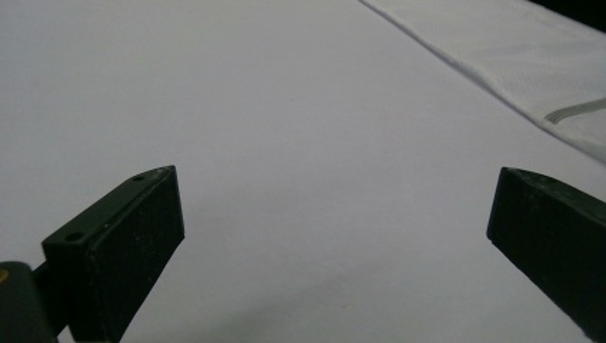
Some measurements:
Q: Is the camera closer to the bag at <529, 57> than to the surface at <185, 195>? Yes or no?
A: No
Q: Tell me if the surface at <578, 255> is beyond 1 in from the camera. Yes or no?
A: Yes
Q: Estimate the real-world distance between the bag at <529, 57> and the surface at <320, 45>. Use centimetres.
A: Looks like 28.5 cm.
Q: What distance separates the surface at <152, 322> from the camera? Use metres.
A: I'd estimate 0.127 m.
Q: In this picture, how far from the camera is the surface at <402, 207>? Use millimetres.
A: The depth is 189 mm.
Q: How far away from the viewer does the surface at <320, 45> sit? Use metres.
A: That's 0.326 m.
